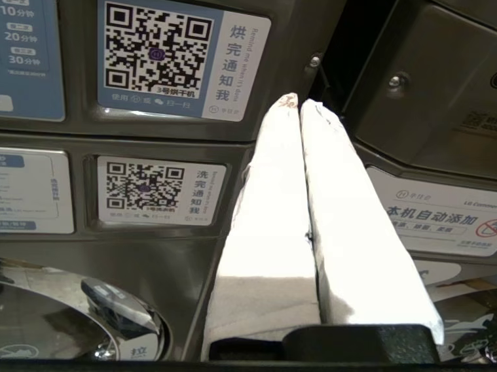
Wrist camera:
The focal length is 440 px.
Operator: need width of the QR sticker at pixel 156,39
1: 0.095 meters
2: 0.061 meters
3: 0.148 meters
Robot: 2
